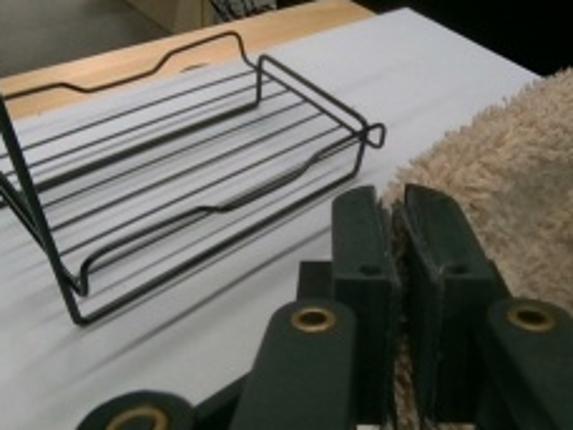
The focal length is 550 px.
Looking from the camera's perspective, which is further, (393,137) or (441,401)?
(393,137)

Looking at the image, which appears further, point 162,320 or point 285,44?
point 285,44

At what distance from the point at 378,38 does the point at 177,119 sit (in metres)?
0.24

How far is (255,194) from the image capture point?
1.143 ft

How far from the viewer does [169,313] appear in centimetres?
28.2

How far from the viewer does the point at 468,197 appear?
0.422 feet

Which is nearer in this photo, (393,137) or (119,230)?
(119,230)

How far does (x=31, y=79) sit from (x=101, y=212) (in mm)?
204

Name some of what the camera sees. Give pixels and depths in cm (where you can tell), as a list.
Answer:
- towel (541, 202): 14.4 cm
- wire rack (179, 152)

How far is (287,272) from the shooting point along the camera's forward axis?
305mm

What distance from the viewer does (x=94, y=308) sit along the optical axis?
282 mm

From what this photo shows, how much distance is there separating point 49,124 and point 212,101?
4.57 inches

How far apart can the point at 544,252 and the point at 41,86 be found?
424 mm

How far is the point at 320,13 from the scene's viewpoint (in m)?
0.61

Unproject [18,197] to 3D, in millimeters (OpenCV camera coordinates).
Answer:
(-116, -8, 249)

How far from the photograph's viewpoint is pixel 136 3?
6.292ft

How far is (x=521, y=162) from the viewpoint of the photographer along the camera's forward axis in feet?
0.45

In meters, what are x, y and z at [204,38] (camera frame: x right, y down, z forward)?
(-0.079, -0.173, 0.541)
